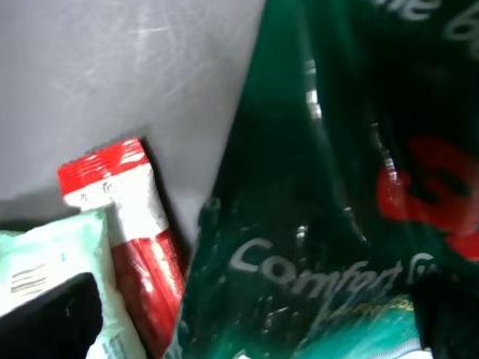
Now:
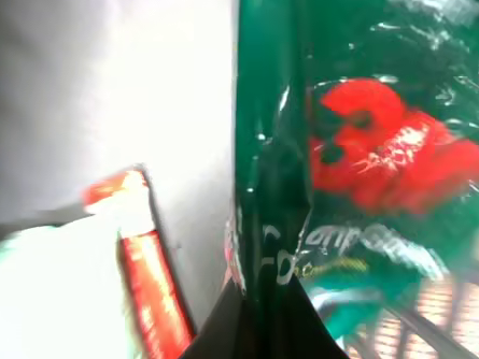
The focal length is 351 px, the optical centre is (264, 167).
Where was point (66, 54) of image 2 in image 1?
out of view
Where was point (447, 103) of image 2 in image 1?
out of view
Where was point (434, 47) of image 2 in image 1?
out of view
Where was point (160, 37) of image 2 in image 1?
out of view
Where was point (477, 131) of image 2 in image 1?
out of view
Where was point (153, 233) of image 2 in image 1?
[168, 235]
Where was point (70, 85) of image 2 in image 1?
out of view
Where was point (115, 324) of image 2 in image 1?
out of view
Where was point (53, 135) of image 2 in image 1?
out of view
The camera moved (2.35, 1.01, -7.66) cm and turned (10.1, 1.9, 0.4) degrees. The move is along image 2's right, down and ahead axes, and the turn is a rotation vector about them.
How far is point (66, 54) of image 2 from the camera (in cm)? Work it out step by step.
Same point in image 1: out of view, so can't triangulate
Estimated depth ~ 18.9 cm
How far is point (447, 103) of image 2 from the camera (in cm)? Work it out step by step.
Same point in image 1: out of view, so can't triangulate
Estimated depth ~ 20.0 cm
